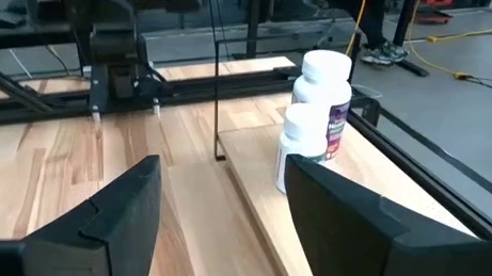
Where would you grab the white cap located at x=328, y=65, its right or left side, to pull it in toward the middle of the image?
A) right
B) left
B)
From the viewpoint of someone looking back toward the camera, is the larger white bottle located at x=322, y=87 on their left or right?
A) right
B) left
B)
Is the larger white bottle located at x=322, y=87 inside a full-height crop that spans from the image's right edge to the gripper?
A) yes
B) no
A)
